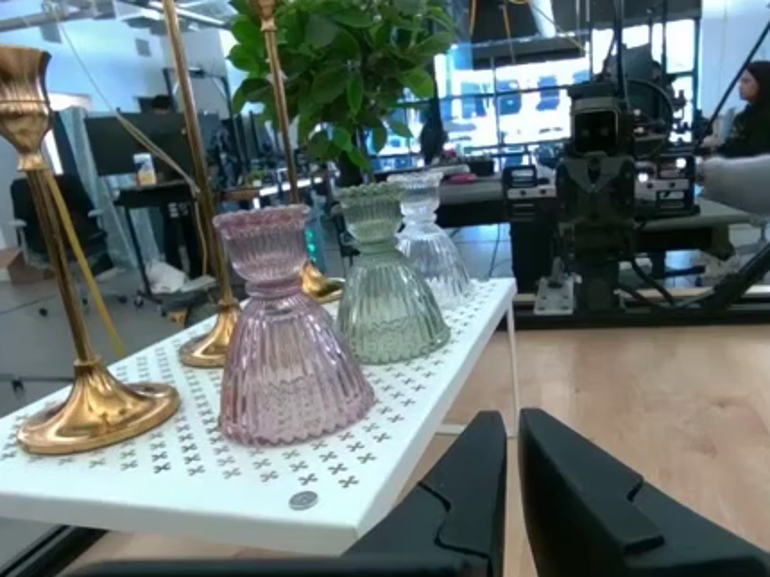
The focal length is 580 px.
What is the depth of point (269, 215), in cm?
22.7
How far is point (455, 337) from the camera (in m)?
0.340
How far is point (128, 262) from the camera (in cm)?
511.7
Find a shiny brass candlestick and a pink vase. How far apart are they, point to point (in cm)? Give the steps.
Shiny brass candlestick: at (110, 411), depth ≈ 25.3 cm
Pink vase: at (296, 387), depth ≈ 23.4 cm
Difference in the image plane ≈ 8.8 cm
Depth difference = 25.3 - 23.4 = 1.9 cm
Distance = sqrt(difference in the image plane^2 + depth difference^2) = sqrt(8.8^2 + 1.9^2) = 9.0 cm
